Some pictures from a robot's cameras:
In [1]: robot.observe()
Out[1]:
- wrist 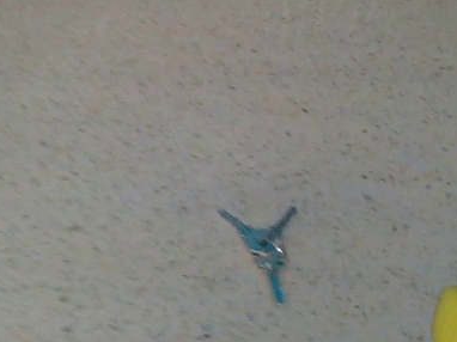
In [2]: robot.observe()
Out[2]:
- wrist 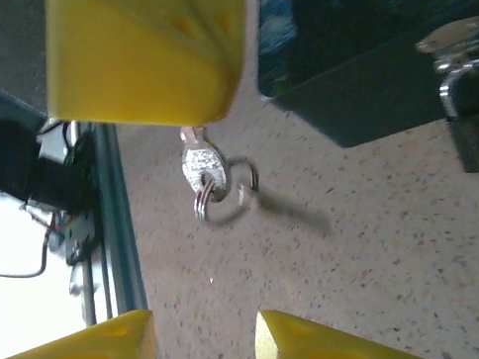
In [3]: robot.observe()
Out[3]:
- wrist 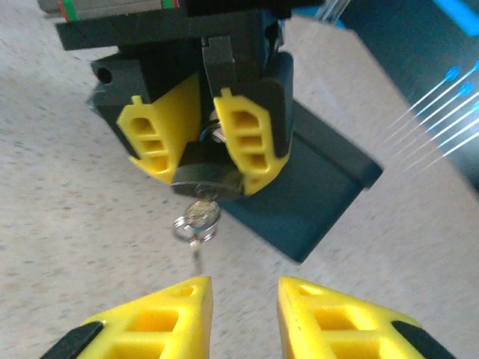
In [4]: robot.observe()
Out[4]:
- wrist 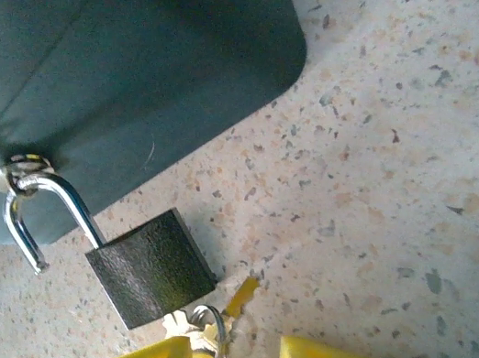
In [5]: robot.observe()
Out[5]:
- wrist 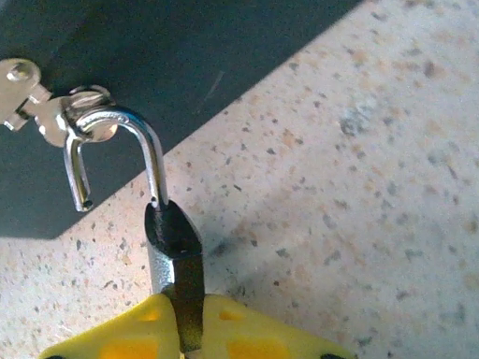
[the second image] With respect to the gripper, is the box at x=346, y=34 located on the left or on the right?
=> My answer: right.
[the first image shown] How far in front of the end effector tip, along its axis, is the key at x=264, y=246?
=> Approximately 15.3 centimeters.
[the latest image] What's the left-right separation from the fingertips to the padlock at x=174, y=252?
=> It comes to 0.4 centimeters left.
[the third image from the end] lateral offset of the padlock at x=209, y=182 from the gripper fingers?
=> 1.6 centimeters left, approximately.
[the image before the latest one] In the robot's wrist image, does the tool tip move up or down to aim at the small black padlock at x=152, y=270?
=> Up, toward the small black padlock at x=152, y=270.
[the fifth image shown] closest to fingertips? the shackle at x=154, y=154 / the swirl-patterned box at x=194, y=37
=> Pretty sure it's the shackle.
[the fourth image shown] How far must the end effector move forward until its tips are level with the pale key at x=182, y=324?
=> Roughly 2.1 centimeters ahead of the tips.
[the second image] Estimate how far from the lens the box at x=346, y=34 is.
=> 16.9 centimeters, roughly.
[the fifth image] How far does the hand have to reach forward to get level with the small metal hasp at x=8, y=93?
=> About 1.1 centimeters.
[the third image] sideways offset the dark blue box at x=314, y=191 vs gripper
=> For the dark blue box at x=314, y=191: 4.0 centimeters right.
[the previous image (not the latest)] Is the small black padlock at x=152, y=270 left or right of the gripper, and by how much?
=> Best guess: 2.5 centimeters left.
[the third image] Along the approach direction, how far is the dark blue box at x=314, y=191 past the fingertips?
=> Approximately 7.8 centimeters.
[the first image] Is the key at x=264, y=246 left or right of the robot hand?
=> Right, judging by the image.
